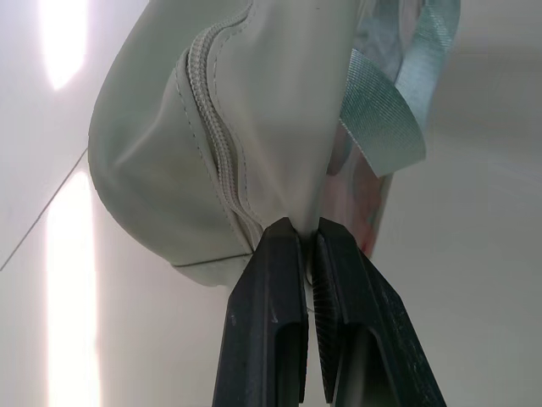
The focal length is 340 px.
Where in the image can you see the zipper? Answer "can't see it" if you can't see it.
Answer: (216, 153)
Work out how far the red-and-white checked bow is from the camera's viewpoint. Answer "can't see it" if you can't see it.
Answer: can't see it
Which is the closer of the two, point (330, 384) or point (118, 133)?
Answer: point (330, 384)
